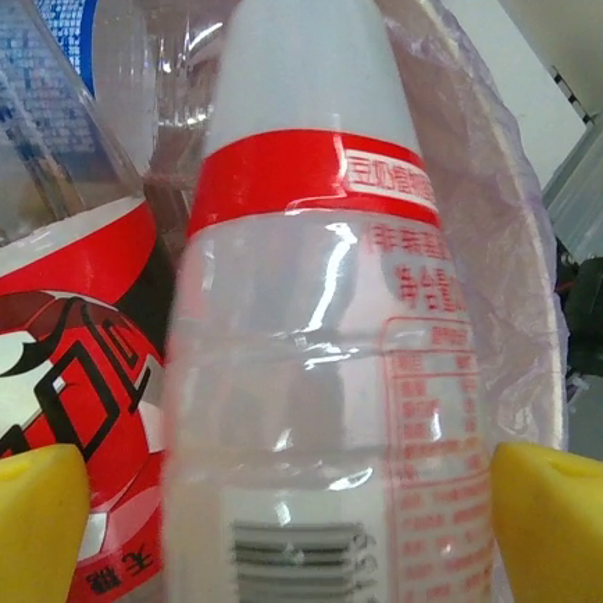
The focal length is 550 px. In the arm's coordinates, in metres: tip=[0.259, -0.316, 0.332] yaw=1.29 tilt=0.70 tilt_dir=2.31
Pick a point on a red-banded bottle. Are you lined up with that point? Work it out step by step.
Red-banded bottle: pixel (318, 296)
Spot straight below the gripper: (287, 472)
Error right in the picture ≈ -0.004 m
Error up in the picture ≈ 0.029 m
Picture right, in the arm's axes = (cos(yaw), sin(yaw)) = (cos(1.29), sin(1.29)) = (0.277, 0.961)
Picture up, in the arm's axes = (-sin(yaw), cos(yaw)) = (-0.961, 0.277)
Move = error right * picture right + error up * picture up = -0.004 * (0.277, 0.961) + 0.029 * (-0.961, 0.277) = (-0.029, 0.004) m
Target = tip + move = (0.259, -0.316) + (-0.029, 0.004) = (0.230, -0.312) m
Distance to move = sqrt((-0.029)^2 + 0.004^2) = 0.029 m
Lined up (within 0.02 m)? 0.029 >= 0.02, so no
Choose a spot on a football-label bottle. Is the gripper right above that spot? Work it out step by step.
Football-label bottle: pixel (0, 382)
Spot straight below the gripper: (287, 472)
Error right in the picture ≈ -0.046 m
Error up in the picture ≈ 0.016 m
Picture right, in the arm's axes = (cos(yaw), sin(yaw)) = (cos(1.29), sin(1.29)) = (0.277, 0.961)
Picture up, in the arm's axes = (-sin(yaw), cos(yaw)) = (-0.961, 0.277)
Move = error right * picture right + error up * picture up = -0.046 * (0.277, 0.961) + 0.016 * (-0.961, 0.277) = (-0.028, -0.040) m
Target = tip + move = (0.259, -0.316) + (-0.028, -0.040) = (0.231, -0.356) m
Distance to move = sqrt((-0.028)^2 + (-0.040)^2) = 0.049 m
Lined up (within 0.02 m)? 0.049 >= 0.02, so no
